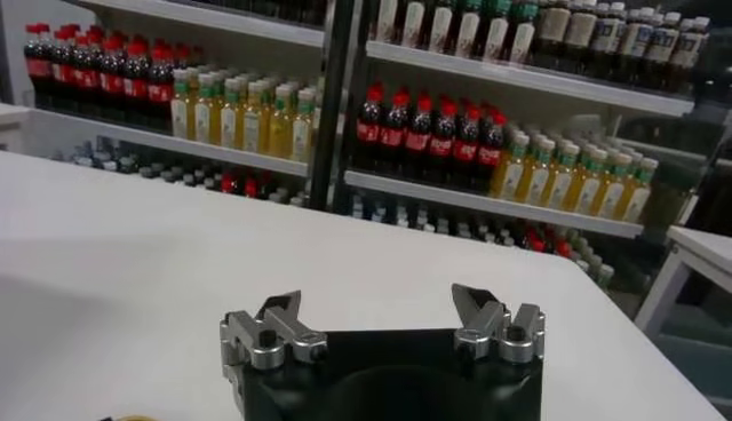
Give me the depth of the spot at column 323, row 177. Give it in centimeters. Close to 104 cm.
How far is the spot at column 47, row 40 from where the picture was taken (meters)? Maybe 1.09 m.
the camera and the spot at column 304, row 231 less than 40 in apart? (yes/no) Yes.
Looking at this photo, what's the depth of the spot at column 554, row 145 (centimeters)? Somewhere near 106 cm.
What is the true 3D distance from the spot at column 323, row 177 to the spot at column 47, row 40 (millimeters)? I get 896 mm.
